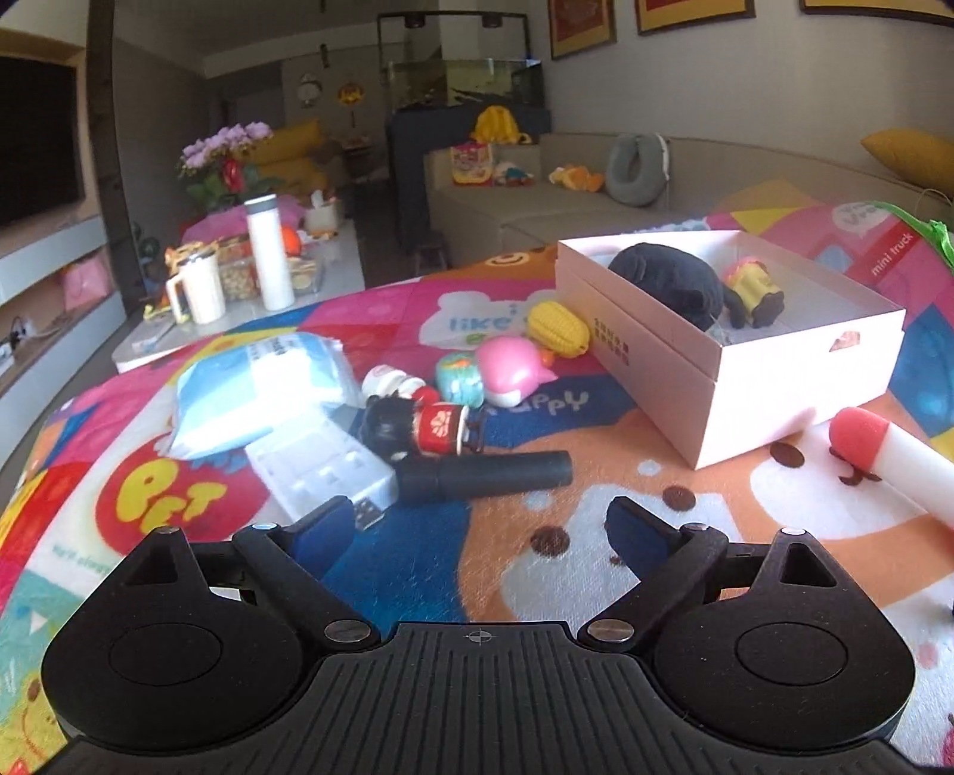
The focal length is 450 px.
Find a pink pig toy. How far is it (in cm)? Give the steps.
Position in the image: (511, 367)
Edges: (489, 339), (527, 396)
Span in pixels = √((527 − 489)² + (396 − 339)²) = 69 px
True span ≈ 3.9 cm
Depth = focal length × true span ÷ span in pixels = 450 × 3.9 ÷ 69 = 25.4 cm
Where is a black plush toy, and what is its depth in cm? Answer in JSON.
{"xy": [680, 281], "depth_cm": 27.6}
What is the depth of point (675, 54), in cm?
130.9
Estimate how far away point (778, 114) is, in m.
0.991
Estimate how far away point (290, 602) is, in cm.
6.7
